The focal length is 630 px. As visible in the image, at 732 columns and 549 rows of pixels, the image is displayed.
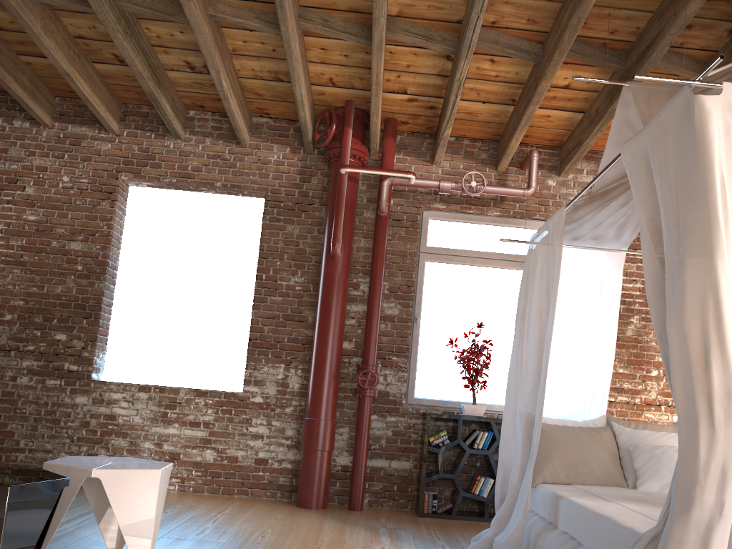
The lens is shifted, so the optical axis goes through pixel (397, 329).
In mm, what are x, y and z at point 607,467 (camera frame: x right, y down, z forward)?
(1303, 859, 3903)

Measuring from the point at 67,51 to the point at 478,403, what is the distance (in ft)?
14.1

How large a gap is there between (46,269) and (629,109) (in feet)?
15.9

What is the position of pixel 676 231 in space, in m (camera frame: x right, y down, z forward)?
(1.01, -0.35, 2.28)

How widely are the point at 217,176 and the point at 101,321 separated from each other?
163 cm

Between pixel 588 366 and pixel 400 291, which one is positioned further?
pixel 400 291

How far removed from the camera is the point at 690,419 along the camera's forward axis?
7.01 ft

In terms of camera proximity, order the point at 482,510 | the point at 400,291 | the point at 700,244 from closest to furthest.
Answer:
the point at 700,244
the point at 482,510
the point at 400,291

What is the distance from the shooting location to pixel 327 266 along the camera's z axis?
532 cm

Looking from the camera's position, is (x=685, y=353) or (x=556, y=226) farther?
(x=556, y=226)

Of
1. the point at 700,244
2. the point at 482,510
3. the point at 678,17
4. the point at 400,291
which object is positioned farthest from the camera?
the point at 400,291

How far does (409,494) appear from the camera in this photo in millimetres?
5425

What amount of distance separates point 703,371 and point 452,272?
375 centimetres

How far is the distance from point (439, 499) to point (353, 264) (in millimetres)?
2194

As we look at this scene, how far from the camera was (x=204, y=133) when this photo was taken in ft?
18.7

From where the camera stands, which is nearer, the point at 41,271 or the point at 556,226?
the point at 556,226

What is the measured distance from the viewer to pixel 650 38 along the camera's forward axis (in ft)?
13.1

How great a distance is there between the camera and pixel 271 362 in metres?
5.49

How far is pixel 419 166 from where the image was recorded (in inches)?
227

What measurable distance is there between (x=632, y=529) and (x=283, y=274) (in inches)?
152

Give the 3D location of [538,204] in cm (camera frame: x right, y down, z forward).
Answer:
(129, -114, 578)

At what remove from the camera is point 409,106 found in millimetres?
5345

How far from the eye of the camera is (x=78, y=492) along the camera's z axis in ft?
16.2
